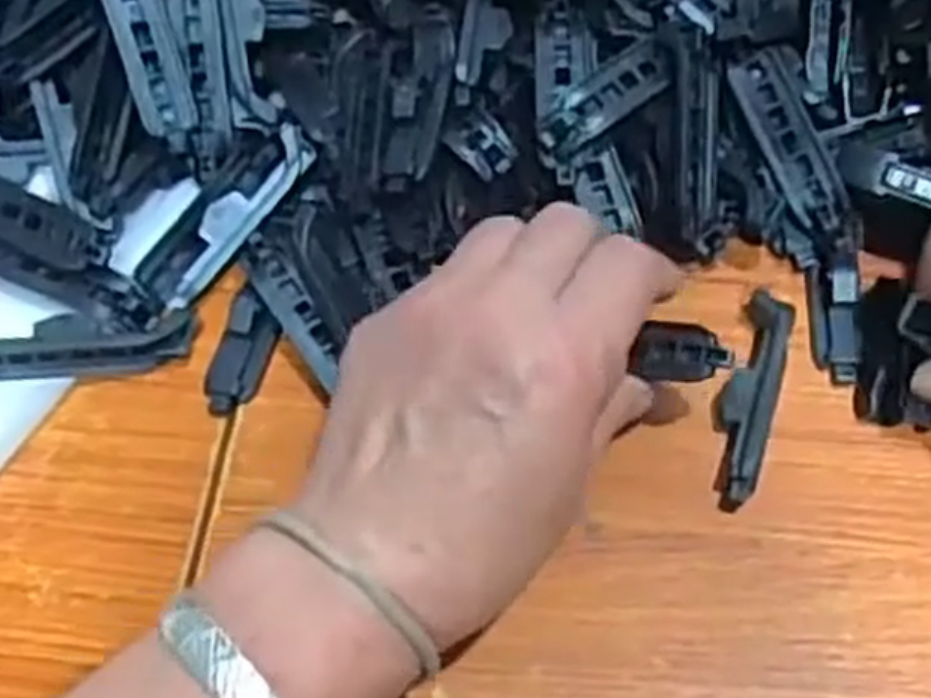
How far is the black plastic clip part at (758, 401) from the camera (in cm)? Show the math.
Opposite edges: (771, 293), (720, 510)
Real size ≈ 7.3 cm
Size in the image = sqrt((771 - 720)^2 + (510 - 293)^2) = 223 px
Focal length ≈ 1180 px
Depth = focal length * real size / size in the image = 1180 * 7.3 / 223 = 38.6 cm
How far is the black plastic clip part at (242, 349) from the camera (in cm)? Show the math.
Opposite edges: (258, 296), (214, 415)
Real size ≈ 4.3 cm
Size in the image = sqrt((258 - 214)^2 + (415 - 296)^2) = 127 px
Depth = focal length * real size / size in the image = 1180 * 4.3 / 127 = 40.0 cm
